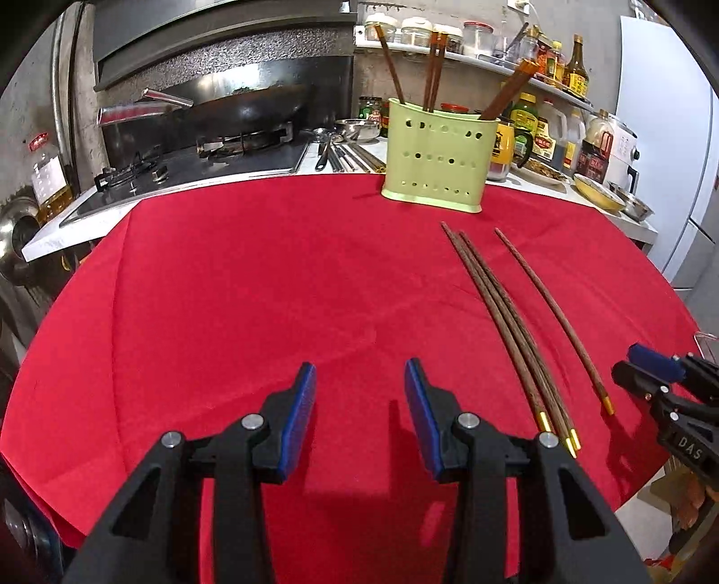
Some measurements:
(1) Between the surface at <565, 318> and the stove counter located at <188, 179>, which is further from where the shot was taken?
(A) the stove counter located at <188, 179>
(B) the surface at <565, 318>
Solution: (A)
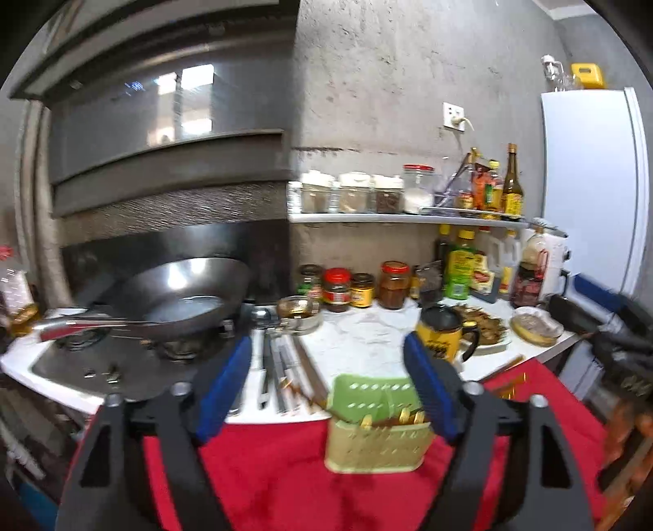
(2) Between the surface at <211, 90> and the red cloth located at <285, 469>, which is further from where the shot was taken?
(A) the red cloth located at <285, 469>
(B) the surface at <211, 90>
Solution: (B)
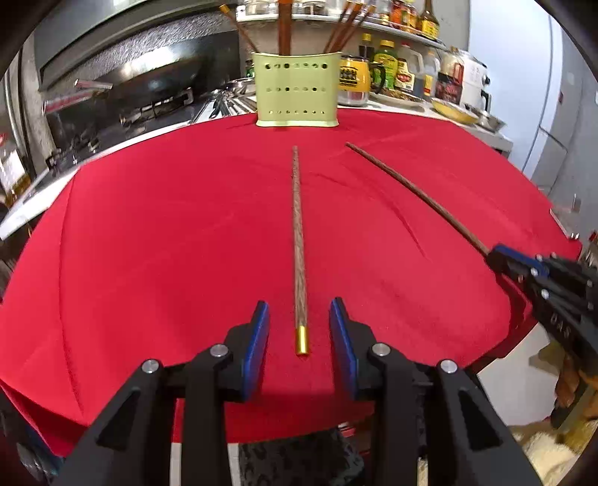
(3) Between the pale green perforated utensil holder located at <297, 93> and the wok located at <160, 82>, which is further from where the shot was taken?
(A) the pale green perforated utensil holder
(B) the wok
Solution: (B)
